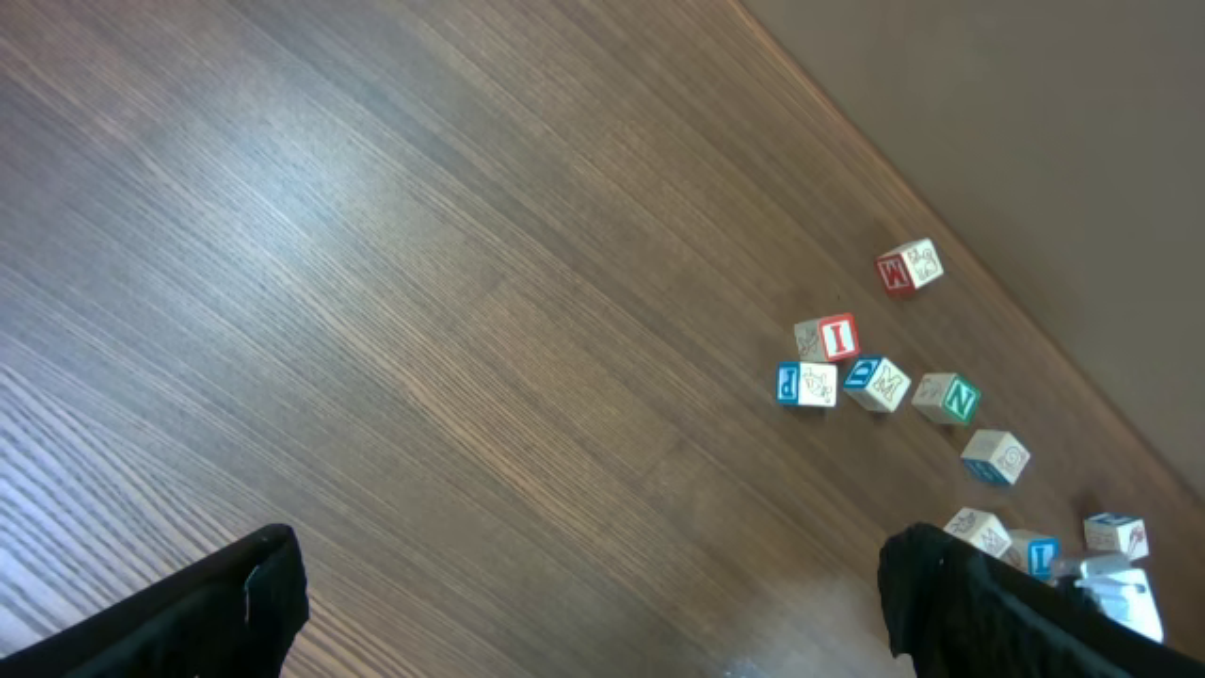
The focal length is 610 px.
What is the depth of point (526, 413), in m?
0.40
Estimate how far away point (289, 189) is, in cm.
37.7
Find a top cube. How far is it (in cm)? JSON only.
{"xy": [910, 270], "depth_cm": 46.0}
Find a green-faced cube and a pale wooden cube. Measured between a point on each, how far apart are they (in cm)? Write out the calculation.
Green-faced cube: at (947, 396), depth: about 46.1 cm
Pale wooden cube: at (993, 454), depth: about 47.0 cm
Gap in the image plane: about 6.2 cm
Depth gap = 47.0 - 46.1 = 0.9 cm
Straight-line distance = sqrt(gap in the image plane^2 + depth gap^2) = sqrt(6.2^2 + 0.9^2) = 6.3 cm
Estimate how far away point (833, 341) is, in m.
0.44
